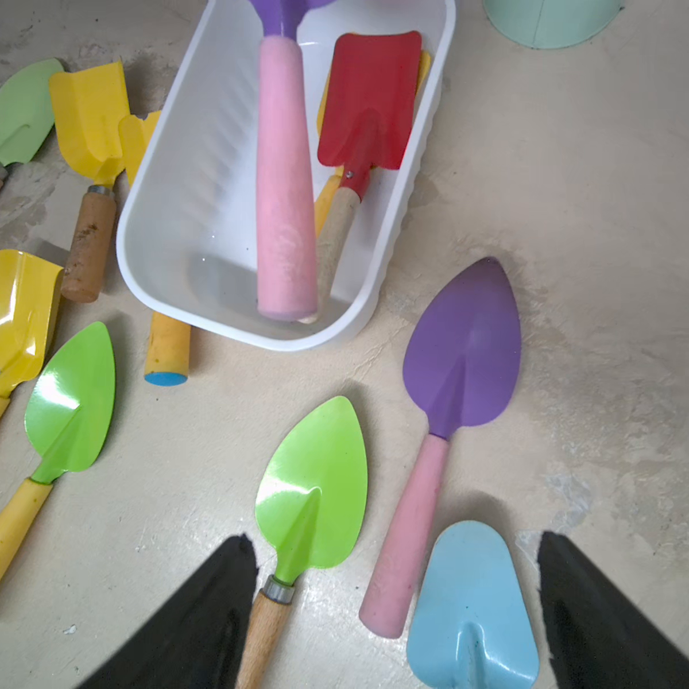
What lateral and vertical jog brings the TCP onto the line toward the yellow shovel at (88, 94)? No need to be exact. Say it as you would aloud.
Left twenty-six centimetres and up twelve centimetres.
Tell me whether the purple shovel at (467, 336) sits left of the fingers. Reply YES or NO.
NO.
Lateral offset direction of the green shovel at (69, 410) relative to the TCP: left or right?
Left.
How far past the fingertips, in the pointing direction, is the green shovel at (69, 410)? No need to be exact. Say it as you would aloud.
Seventeen centimetres.
